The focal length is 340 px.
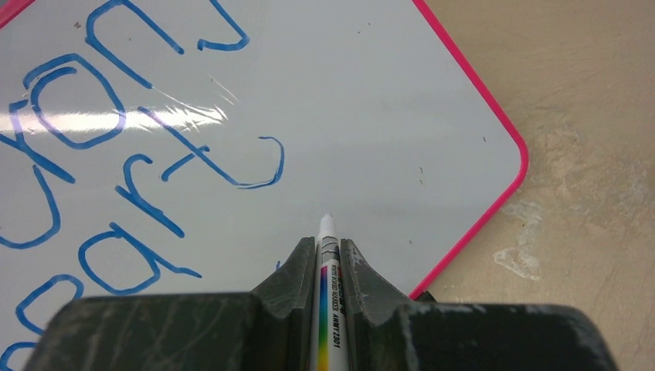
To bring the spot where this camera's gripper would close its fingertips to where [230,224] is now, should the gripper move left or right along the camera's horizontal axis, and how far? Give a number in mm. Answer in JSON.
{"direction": "left", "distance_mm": 58}

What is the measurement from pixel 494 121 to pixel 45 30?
0.856ft

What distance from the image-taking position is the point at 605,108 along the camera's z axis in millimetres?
265

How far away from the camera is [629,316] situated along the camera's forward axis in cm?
21.5

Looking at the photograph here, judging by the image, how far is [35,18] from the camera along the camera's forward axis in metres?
0.163

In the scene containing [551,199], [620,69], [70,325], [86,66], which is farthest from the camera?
[620,69]

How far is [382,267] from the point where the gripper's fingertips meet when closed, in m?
0.086

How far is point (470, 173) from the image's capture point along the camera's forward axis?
8.93 inches

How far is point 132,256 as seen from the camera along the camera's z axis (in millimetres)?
183

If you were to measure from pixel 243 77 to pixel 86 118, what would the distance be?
3.29 inches

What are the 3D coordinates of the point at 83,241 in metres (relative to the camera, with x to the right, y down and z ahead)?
(-0.134, 0.027, 0.177)

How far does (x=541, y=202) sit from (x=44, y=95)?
12.65 inches

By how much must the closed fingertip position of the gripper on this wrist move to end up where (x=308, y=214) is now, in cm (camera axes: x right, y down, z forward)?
(-1.3, -1.1, 5.7)

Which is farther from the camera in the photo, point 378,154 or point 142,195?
point 378,154

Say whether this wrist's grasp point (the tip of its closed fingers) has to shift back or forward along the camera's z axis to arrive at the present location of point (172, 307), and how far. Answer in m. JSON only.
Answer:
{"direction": "back", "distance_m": 0.115}

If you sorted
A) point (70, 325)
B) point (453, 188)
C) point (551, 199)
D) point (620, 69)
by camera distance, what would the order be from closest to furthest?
point (70, 325) < point (453, 188) < point (551, 199) < point (620, 69)

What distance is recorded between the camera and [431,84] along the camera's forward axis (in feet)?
0.684

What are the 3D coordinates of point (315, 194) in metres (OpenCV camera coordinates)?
(-0.011, 0.002, 0.204)

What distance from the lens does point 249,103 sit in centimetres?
18.9

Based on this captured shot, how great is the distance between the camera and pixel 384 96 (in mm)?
204

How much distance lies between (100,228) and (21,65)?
0.289 feet

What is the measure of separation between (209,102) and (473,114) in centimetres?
16.5

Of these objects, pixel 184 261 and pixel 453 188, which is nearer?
pixel 184 261

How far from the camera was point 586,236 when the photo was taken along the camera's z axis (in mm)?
237

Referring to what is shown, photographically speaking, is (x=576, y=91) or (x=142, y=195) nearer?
(x=142, y=195)

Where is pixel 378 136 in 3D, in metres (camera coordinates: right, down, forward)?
(0.027, -0.033, 0.207)

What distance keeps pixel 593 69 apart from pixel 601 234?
0.470 ft
